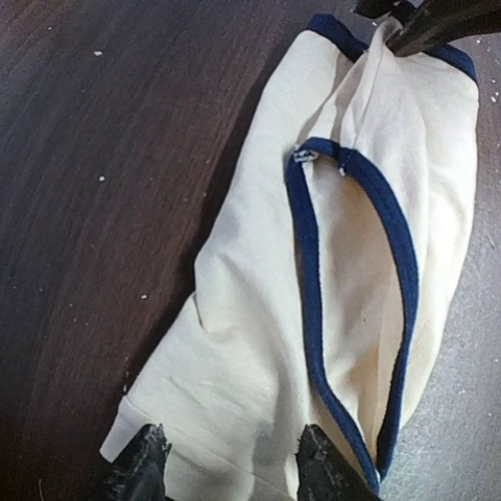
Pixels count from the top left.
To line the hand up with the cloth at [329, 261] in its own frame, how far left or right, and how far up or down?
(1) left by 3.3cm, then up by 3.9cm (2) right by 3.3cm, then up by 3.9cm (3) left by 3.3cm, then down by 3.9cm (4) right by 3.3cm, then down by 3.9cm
(2) right by 3.3cm, then up by 3.9cm
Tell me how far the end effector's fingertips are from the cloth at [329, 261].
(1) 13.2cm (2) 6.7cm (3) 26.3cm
(2) 6.7cm
